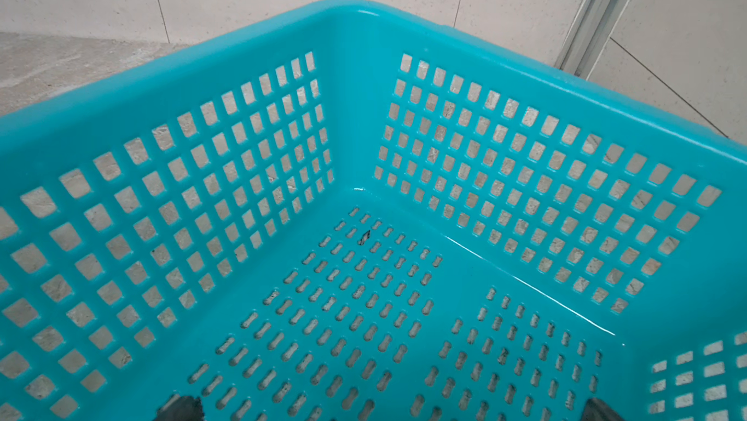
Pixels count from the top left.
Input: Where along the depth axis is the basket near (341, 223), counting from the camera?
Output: Around 239mm
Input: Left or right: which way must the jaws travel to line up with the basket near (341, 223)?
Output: Left
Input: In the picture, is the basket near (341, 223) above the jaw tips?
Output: Yes
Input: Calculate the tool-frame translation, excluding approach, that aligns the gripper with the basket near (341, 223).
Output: 31mm left; 31mm down
